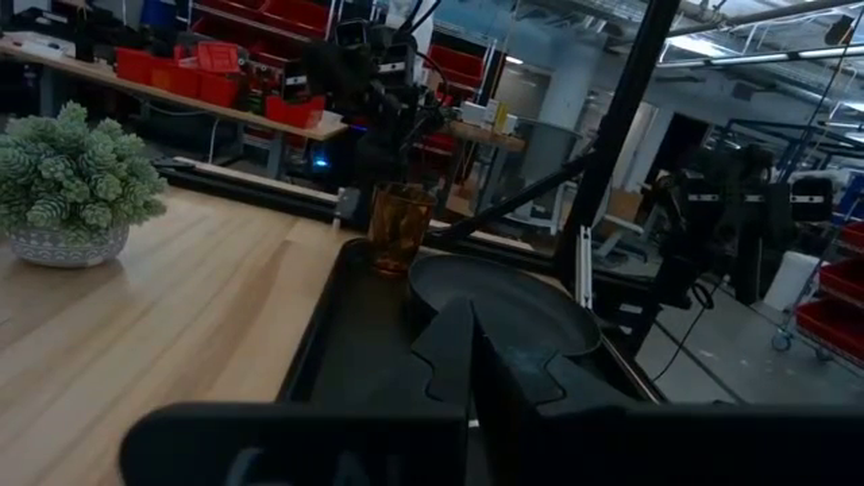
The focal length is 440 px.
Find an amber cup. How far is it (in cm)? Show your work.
Position in the image: (402, 207)
Opposite edges: (384, 273), (408, 186)
Span in the image = sqrt((408 - 384)^2 + (273 - 186)^2) = 90 px
Real span ≈ 13.1 cm
Distance from the camera = focal length * real span / span in the image = 440 * 13.1 / 90 = 64.0 cm
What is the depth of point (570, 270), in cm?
75.2
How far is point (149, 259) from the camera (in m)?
0.473
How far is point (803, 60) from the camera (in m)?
4.017
